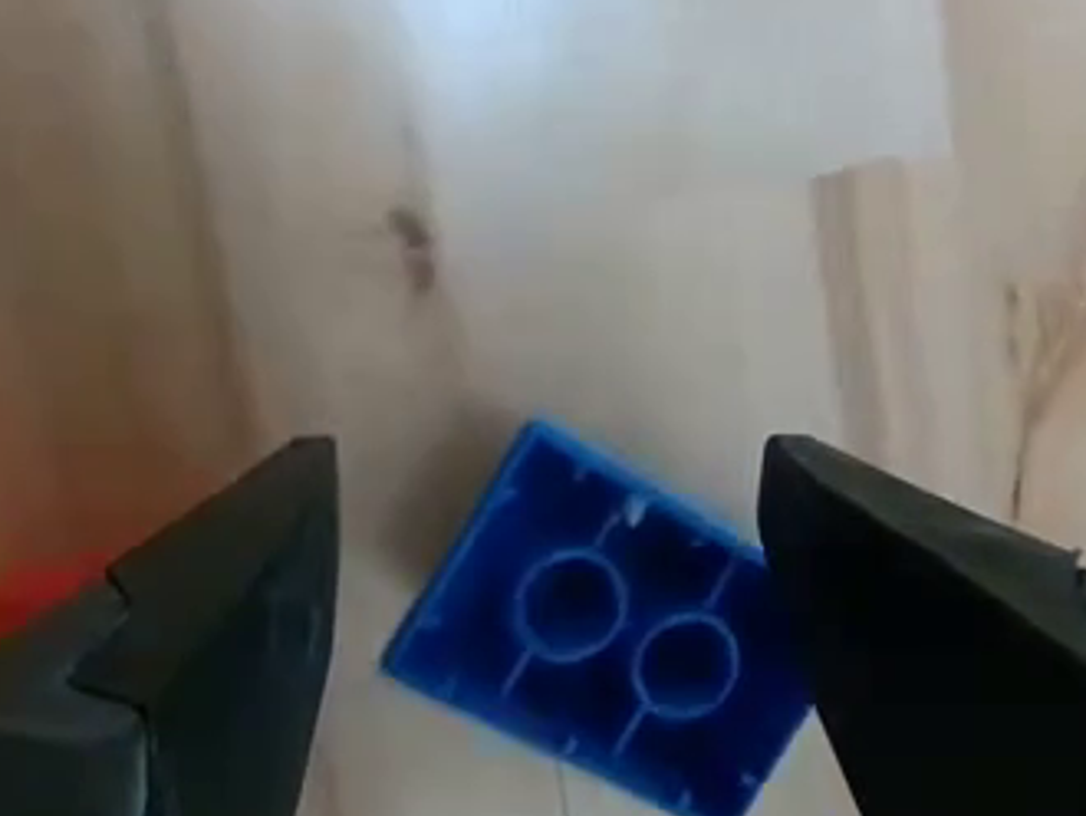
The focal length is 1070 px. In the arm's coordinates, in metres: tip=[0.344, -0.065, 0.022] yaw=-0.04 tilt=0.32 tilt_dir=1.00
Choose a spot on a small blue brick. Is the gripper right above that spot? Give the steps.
Small blue brick: pixel (597, 636)
Where the gripper would land: (542, 459)
Error right in the picture ≈ 0.006 m
Error up in the picture ≈ -0.019 m
Picture right, in the arm's axes = (cos(yaw), sin(yaw)) = (cos(-0.04), sin(-0.04)) = (0.999, -0.040)
Picture up, in the arm's axes = (-sin(yaw), cos(yaw)) = (0.040, 0.999)
Move = error right × picture right + error up × picture up = 0.006 × (0.999, -0.040) + (-0.019) × (0.040, 0.999) = (0.005, -0.019) m
Goal = tip + move = (0.344, -0.065) + (0.005, -0.019) = (0.349, -0.084) m
Distance to move = √(0.005² + (-0.019)²) = 0.01965 m
Lined up (within 0.02 m)? 0.01965 < 0.02, so yes
